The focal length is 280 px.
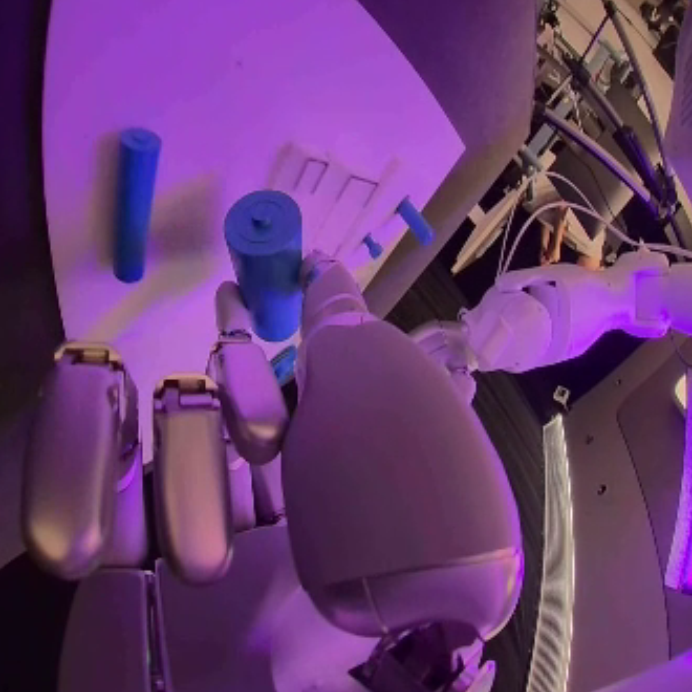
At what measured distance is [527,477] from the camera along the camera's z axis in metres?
1.999

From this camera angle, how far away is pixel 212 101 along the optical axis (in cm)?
8.1

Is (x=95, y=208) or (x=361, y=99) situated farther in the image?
(x=361, y=99)

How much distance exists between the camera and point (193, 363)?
20.2 cm

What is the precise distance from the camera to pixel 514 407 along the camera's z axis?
90.91 inches

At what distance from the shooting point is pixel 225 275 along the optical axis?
0.526 feet

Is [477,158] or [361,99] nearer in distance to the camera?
[361,99]

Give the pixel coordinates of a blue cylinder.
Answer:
(267, 265)

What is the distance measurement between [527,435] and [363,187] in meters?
2.773

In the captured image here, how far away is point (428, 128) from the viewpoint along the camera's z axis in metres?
0.207

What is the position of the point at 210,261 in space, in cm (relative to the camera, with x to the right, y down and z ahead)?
(-7.4, -3.9, 14.1)

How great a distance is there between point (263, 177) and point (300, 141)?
0.079ft

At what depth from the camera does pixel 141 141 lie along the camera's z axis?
63mm

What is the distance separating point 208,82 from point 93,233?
0.063 metres

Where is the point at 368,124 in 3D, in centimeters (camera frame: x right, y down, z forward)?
(1.7, -10.7, 15.3)

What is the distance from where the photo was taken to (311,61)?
9.7 centimetres

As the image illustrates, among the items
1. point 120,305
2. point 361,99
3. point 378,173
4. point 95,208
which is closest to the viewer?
point 95,208

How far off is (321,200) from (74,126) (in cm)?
12.6
